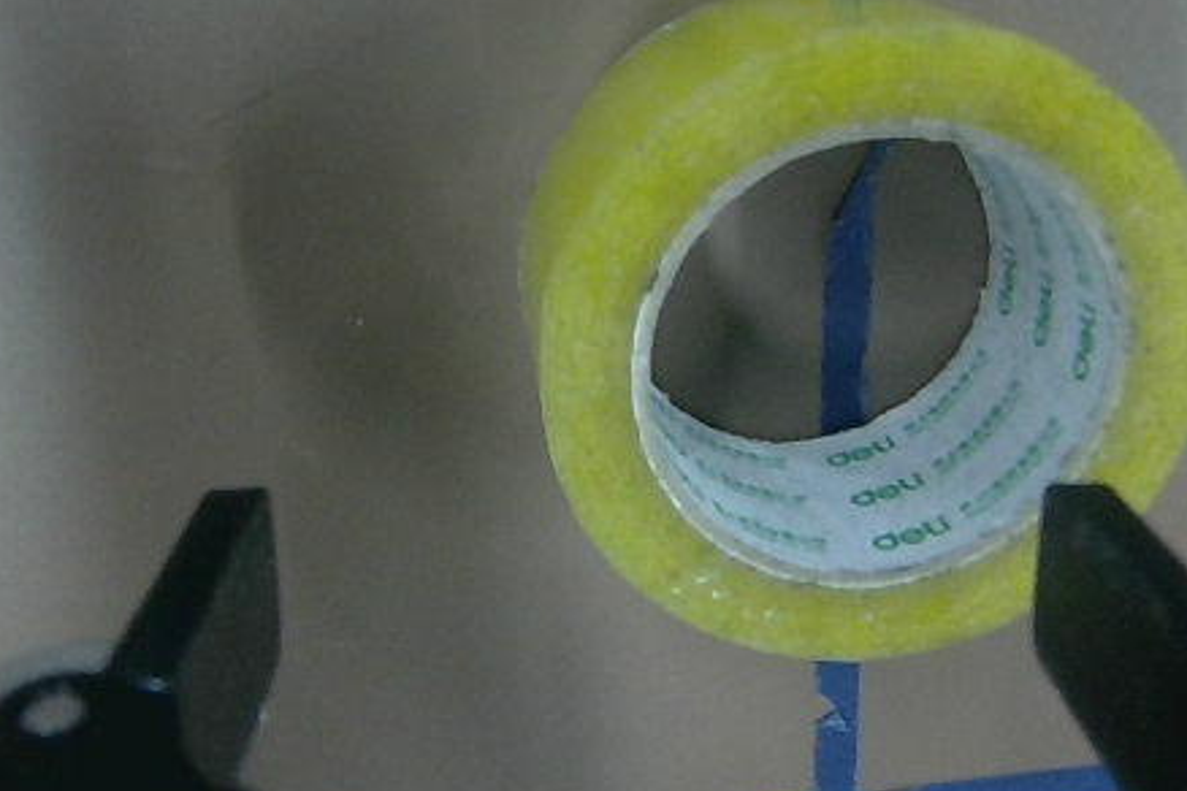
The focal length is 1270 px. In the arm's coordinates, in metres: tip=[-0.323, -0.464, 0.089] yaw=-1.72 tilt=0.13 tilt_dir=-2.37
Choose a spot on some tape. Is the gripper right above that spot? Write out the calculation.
Tape: pixel (879, 540)
Spot straight below the gripper: (612, 384)
Error right in the image: about 0.049 m
Error up in the image: about -0.039 m
Image right, in the arm's axes = (cos(yaw), sin(yaw)) = (cos(-1.72), sin(-1.72)) = (-0.149, -0.989)
Image up, in the arm's axes = (-sin(yaw), cos(yaw)) = (0.989, -0.149)
Move = error right * image right + error up * image up = 0.049 * (-0.149, -0.989) + (-0.039) * (0.989, -0.149) = (-0.046, -0.043) m
Target = tip + move = (-0.323, -0.464) + (-0.046, -0.043) = (-0.369, -0.507) m
Distance to move = sqrt((-0.046)^2 + (-0.043)^2) = 0.063 m
Lined up (within 0.02 m)? 0.063 >= 0.02, so no
